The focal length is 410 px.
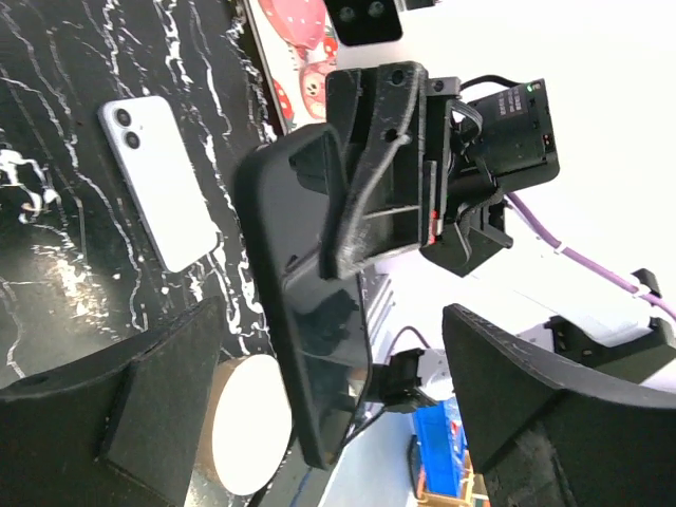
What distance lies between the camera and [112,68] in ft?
1.067

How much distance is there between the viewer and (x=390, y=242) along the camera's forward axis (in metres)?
0.229

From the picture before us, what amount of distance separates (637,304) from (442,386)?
27.6cm

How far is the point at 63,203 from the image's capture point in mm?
284

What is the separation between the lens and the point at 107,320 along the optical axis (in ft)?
1.009

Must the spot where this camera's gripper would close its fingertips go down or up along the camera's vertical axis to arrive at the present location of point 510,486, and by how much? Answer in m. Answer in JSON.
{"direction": "down", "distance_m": 0.033}

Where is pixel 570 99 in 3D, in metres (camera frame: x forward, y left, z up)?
(0.683, -0.388, 0.264)

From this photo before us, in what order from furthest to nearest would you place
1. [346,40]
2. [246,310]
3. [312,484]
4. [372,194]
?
[312,484]
[246,310]
[346,40]
[372,194]

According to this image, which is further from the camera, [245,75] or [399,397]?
[399,397]

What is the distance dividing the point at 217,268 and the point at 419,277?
1.963ft

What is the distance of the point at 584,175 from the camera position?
721 millimetres

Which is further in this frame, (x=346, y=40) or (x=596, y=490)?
(x=346, y=40)

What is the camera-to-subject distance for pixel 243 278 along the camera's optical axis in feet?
1.513

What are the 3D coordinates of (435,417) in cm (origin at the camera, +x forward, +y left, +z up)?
(101.7, -23.8, -39.7)

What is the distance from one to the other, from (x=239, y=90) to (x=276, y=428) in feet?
1.216

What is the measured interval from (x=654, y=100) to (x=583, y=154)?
120 millimetres

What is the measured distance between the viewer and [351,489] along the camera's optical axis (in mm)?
680

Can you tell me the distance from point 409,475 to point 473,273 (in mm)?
801

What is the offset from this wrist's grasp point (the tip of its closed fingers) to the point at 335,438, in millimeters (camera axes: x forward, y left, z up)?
(36, 0, -63)

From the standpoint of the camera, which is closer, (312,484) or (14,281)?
(14,281)

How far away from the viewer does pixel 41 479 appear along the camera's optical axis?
0.061 meters

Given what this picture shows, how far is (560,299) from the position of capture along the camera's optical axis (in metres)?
0.388

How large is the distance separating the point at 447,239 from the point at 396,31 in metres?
0.158

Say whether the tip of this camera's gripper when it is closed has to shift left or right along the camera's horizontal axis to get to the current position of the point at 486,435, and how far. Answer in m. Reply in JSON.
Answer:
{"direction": "right", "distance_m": 0.041}

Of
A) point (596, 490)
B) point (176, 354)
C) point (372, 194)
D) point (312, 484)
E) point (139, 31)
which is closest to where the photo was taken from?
point (596, 490)

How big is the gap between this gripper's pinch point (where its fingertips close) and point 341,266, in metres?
0.031

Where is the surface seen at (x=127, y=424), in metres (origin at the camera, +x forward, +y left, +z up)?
(0.081, 0.042, -0.033)
